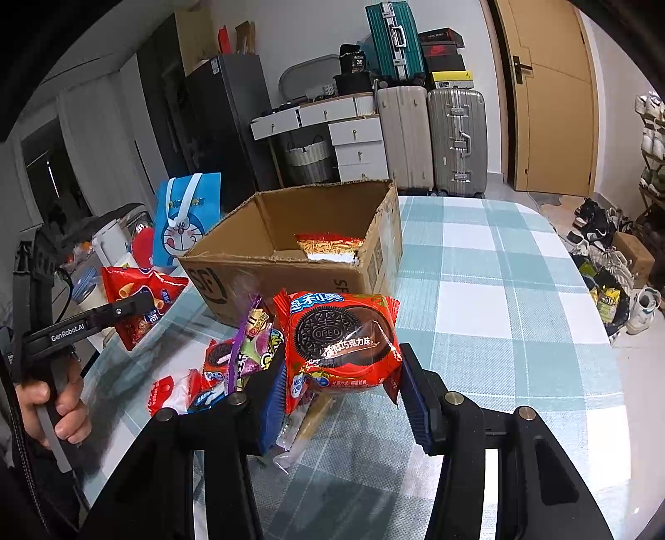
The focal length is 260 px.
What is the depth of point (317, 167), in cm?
218.2
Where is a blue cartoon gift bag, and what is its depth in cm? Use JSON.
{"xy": [188, 201], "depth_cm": 56.9}
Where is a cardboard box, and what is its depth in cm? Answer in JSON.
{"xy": [312, 209], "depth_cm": 33.8}
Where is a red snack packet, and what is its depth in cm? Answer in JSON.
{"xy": [343, 345], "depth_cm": 10.7}
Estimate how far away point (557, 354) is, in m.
0.183
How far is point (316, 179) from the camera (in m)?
2.247
